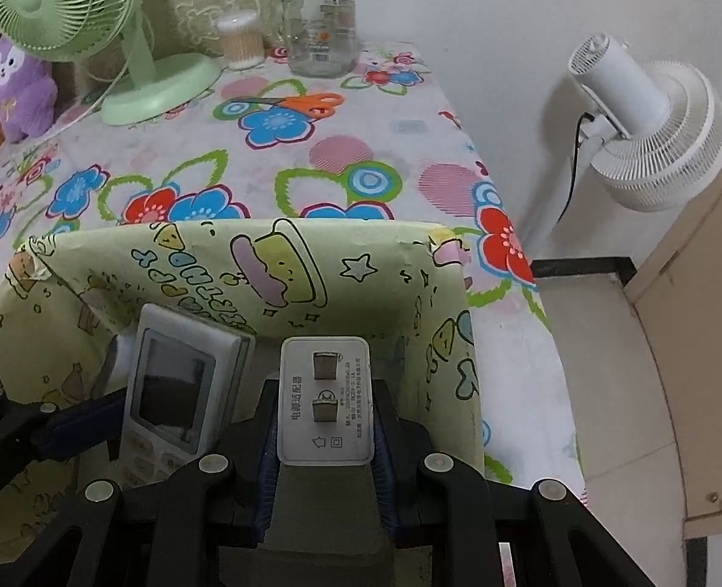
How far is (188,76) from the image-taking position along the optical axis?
372 millimetres

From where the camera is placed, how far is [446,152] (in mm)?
307

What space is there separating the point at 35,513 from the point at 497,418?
24.5 centimetres

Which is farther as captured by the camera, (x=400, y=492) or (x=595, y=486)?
(x=595, y=486)

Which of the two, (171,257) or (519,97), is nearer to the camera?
(171,257)

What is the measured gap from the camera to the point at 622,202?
48.3 cm

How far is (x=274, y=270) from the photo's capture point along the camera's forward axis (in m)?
0.140

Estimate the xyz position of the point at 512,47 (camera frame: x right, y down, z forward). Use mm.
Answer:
(260, -400, 486)

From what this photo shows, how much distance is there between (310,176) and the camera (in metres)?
0.286

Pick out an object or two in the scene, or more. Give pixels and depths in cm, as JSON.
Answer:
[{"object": "white power adapter", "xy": [325, 374], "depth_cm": 10.4}, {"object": "box", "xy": [266, 252], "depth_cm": 13.3}, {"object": "remote", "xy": [177, 386], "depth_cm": 12.1}]

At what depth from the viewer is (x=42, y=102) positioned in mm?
348

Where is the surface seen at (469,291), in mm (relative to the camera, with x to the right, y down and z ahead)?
(68, -1, 230)

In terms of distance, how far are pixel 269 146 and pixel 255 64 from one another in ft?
0.693

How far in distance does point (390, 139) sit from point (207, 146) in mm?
171

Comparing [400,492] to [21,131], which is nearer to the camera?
[400,492]

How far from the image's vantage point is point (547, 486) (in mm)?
68

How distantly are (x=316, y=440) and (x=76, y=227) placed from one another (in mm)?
311

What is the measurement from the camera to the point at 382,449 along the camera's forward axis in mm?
86
